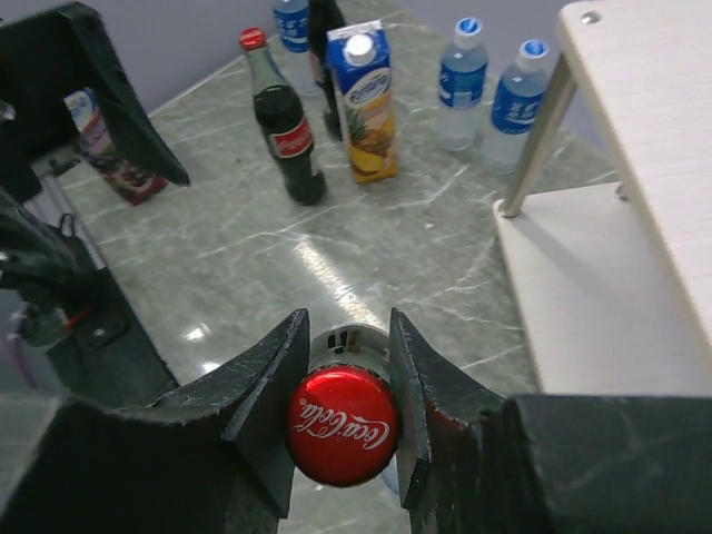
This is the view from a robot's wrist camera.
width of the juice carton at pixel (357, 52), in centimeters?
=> My estimate is 6.8cm.
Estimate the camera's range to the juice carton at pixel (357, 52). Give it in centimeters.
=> I'd say 48.5cm.
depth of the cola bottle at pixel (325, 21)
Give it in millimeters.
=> I'd say 545mm.
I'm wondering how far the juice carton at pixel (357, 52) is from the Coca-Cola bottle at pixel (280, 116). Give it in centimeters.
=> About 11.4cm, straight-line.
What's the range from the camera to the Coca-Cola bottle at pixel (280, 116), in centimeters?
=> It's about 51.7cm away.
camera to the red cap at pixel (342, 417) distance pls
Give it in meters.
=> 0.099m.
